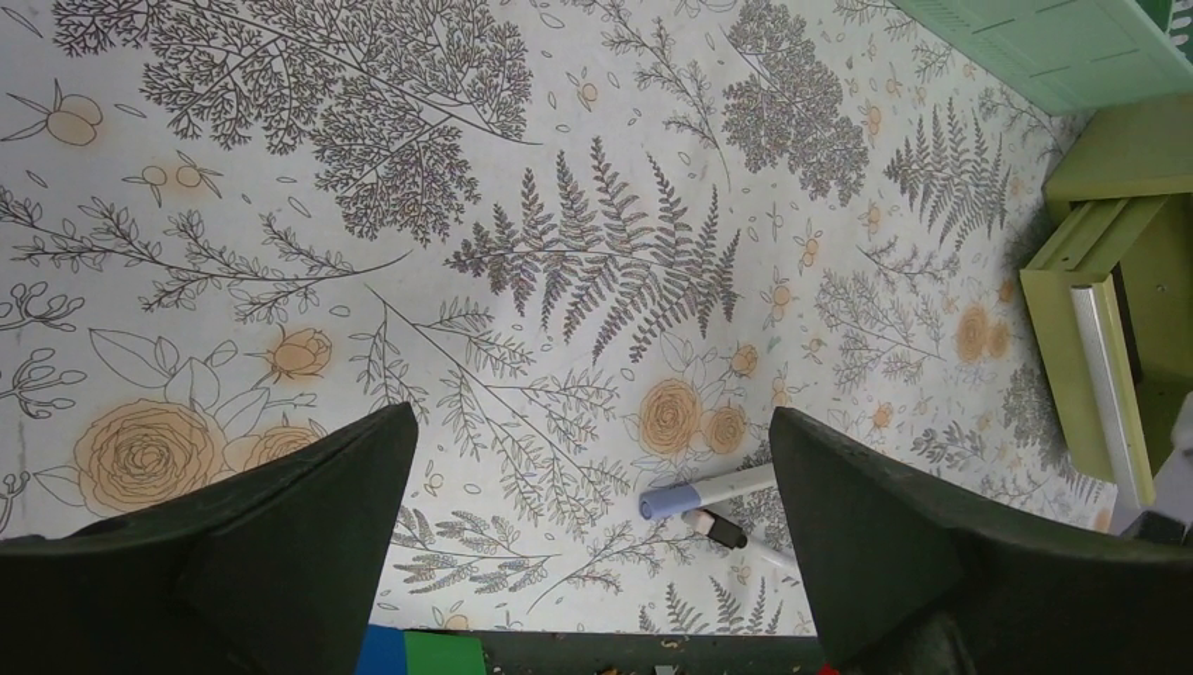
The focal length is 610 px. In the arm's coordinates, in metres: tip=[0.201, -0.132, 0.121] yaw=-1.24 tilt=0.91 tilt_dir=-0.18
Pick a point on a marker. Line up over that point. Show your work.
Marker: at (708, 492)
Where the gripper would land: (444, 363)
Gap right in the picture: about 0.135 m
Gap up in the picture: about -0.077 m
Picture right, in the arm's axes = (cos(yaw), sin(yaw)) = (cos(-1.24), sin(-1.24)) = (0.325, -0.946)
Picture up, in the arm's axes = (-sin(yaw), cos(yaw)) = (0.946, 0.325)
Move = gap right * picture right + gap up * picture up = 0.135 * (0.325, -0.946) + (-0.077) * (0.946, 0.325) = (-0.029, -0.153) m
Target = tip + move = (0.201, -0.132) + (-0.029, -0.153) = (0.172, -0.285) m
Distance to move = sqrt((-0.029)^2 + (-0.153)^2) = 0.156 m
Lined up before moving (within 0.02 m)? 0.156 >= 0.02, so no
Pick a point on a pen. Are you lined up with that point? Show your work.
Pen: at (721, 529)
Where the gripper would land: (444, 363)
Gap right in the picture: about 0.143 m
Gap up in the picture: about -0.098 m
Picture right, in the arm's axes = (cos(yaw), sin(yaw)) = (cos(-1.24), sin(-1.24)) = (0.325, -0.946)
Picture up, in the arm's axes = (-sin(yaw), cos(yaw)) = (0.946, 0.325)
Move = gap right * picture right + gap up * picture up = 0.143 * (0.325, -0.946) + (-0.098) * (0.946, 0.325) = (-0.046, -0.167) m
Target = tip + move = (0.201, -0.132) + (-0.046, -0.167) = (0.155, -0.299) m
Distance to move = sqrt((-0.046)^2 + (-0.167)^2) = 0.173 m
Lined up (within 0.02 m)? 0.173 >= 0.02, so no
